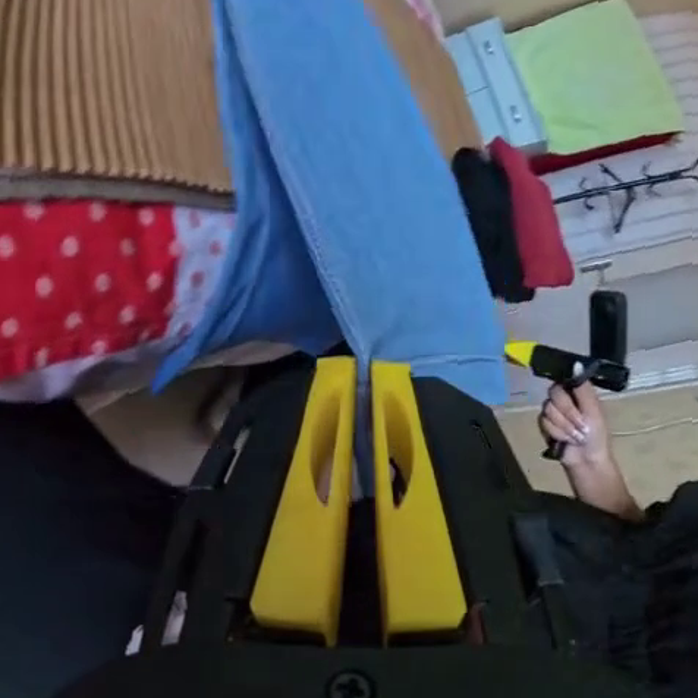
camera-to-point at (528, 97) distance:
6.1 ft.
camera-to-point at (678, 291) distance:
6.4 ft.
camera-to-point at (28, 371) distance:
0.5 ft.
